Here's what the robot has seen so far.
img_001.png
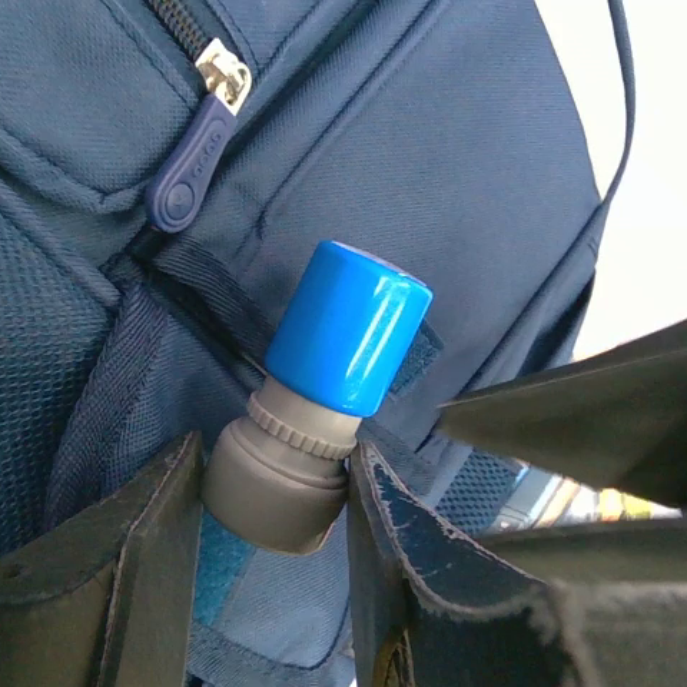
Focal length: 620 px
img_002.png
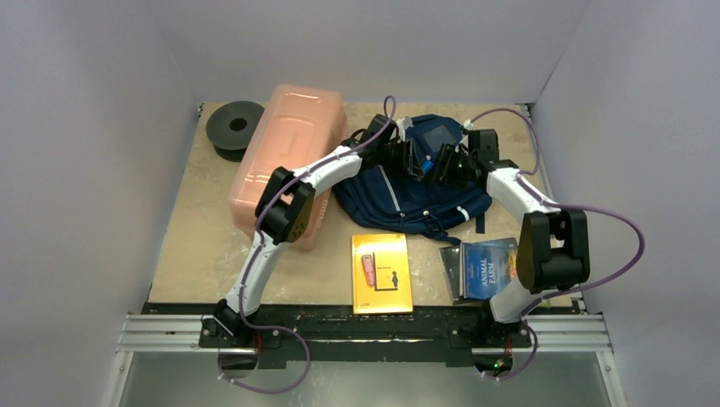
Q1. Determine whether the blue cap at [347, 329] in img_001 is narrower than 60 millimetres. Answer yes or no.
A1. Yes

